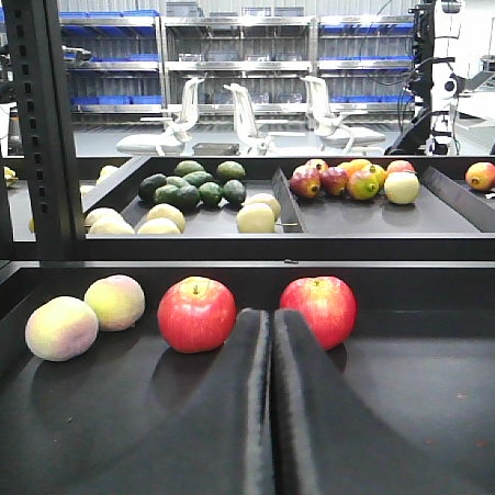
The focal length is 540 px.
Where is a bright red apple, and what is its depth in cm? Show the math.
Position in the image: (305, 182)
Opposite edges: (290, 182), (319, 182)
Size in pixels = 319 - 290 = 29 px
Real size ≈ 7.4 cm
Depth = focal length × real size / size in pixels = 540 × 7.4 / 29 = 137.8 cm
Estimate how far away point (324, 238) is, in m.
0.891
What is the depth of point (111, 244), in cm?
89.5
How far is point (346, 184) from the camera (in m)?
1.397
